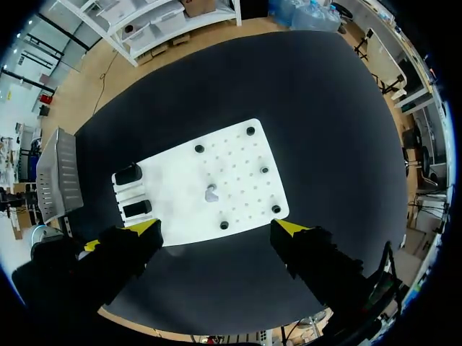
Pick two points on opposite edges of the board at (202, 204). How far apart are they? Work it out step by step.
True size: about 15.7 cm
Endpoints: (183, 143), (214, 238)
Size in the image = sqrt((214 - 183)^2 + (238 - 143)^2) = 100 px
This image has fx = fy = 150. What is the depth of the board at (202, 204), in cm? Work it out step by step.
Distance = focal length * true size / size in the image = 150 * 15.7 / 100 = 23.6 cm
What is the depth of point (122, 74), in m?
1.18
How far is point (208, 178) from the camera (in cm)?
22.7
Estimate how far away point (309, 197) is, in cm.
20.9
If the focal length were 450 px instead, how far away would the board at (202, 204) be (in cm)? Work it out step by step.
Distance = focal length * true size / size in the image = 450 * 15.7 / 100 = 70.7 cm
